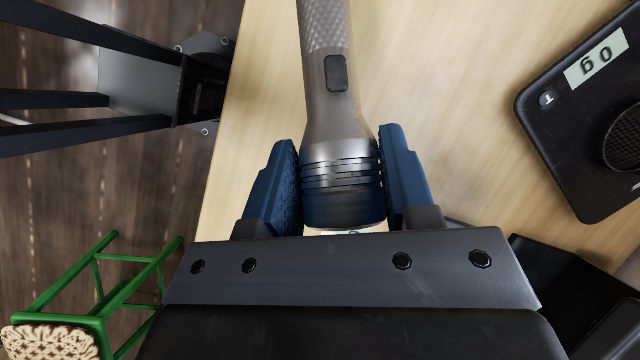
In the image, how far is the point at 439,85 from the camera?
25.6 centimetres

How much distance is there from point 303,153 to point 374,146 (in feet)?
0.115

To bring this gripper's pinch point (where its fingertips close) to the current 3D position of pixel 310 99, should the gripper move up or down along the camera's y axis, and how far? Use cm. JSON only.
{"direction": "up", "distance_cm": 2.9}

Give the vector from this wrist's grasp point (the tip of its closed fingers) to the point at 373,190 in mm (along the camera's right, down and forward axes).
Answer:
(14, 17, -22)

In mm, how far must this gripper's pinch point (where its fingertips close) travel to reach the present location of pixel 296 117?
150

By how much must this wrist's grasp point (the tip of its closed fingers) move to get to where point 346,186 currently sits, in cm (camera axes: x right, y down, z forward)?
(0.1, 1.5, -2.5)

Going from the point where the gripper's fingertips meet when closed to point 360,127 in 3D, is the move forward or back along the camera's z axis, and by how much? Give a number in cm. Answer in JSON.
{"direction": "back", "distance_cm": 1.9}

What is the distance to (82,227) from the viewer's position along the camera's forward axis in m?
1.122

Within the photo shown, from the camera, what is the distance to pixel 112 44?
328 mm

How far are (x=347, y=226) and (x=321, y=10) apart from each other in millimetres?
106

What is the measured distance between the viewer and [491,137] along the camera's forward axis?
0.909 ft

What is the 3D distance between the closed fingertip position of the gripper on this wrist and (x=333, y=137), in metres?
0.026

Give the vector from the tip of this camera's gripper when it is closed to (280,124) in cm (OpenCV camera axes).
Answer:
(-5.6, -5.2, 13.4)

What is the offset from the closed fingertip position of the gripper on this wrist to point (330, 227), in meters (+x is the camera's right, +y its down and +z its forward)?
(-0.006, 0.034, -0.025)

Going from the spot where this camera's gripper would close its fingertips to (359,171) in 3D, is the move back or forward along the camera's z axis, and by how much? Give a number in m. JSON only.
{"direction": "back", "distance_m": 0.024}

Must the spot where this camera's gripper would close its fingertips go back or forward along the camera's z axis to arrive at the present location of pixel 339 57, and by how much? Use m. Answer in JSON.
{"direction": "back", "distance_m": 0.020}

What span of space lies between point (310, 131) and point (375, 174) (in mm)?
38

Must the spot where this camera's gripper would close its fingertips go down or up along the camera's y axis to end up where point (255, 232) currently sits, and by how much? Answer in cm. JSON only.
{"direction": "down", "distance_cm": 3.1}

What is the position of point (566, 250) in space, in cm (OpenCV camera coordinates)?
(35.2, 10.1, 32.9)

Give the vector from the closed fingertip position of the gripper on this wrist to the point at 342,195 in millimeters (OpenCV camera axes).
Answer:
(-1, 19, -27)
